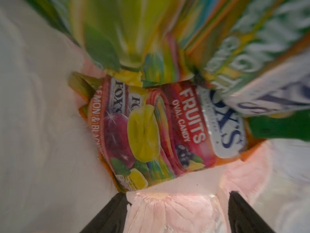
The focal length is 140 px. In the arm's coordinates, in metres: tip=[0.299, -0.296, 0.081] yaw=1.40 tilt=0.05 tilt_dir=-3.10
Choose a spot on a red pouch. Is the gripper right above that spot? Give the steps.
Red pouch: at (168, 130)
Spot straight below the gripper: (174, 162)
Error right in the picture ≈ -0.006 m
Error up in the picture ≈ 0.029 m
Picture right, in the arm's axes = (cos(yaw), sin(yaw)) = (cos(1.40), sin(1.40)) = (0.170, 0.985)
Picture up, in the arm's axes = (-sin(yaw), cos(yaw)) = (-0.985, 0.170)
Move = error right × picture right + error up × picture up = -0.006 × (0.170, 0.985) + 0.029 × (-0.985, 0.170) = (-0.030, -0.001) m
Goal = tip + move = (0.299, -0.296) + (-0.030, -0.001) = (0.269, -0.297) m
Length of the move = √((-0.030)² + (-0.001)²) = 0.030 m
Lined up (within 0.02 m)? 0.030 ≥ 0.02, so no
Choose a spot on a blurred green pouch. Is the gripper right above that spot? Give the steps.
Blurred green pouch: at (245, 47)
Spot straight below the gripper: (174, 162)
Error right in the picture ≈ 0.026 m
Error up in the picture ≈ 0.086 m
Picture right, in the arm's axes = (cos(yaw), sin(yaw)) = (cos(1.40), sin(1.40)) = (0.170, 0.985)
Picture up, in the arm's axes = (-sin(yaw), cos(yaw)) = (-0.985, 0.170)
Move = error right × picture right + error up × picture up = 0.026 × (0.170, 0.985) + 0.086 × (-0.985, 0.170) = (-0.080, 0.040) m
Goal = tip + move = (0.299, -0.296) + (-0.080, 0.040) = (0.219, -0.256) m
Length of the move = √((-0.080)² + 0.040²) = 0.089 m
Lined up (within 0.02 m)? 0.089 ≥ 0.02, so no
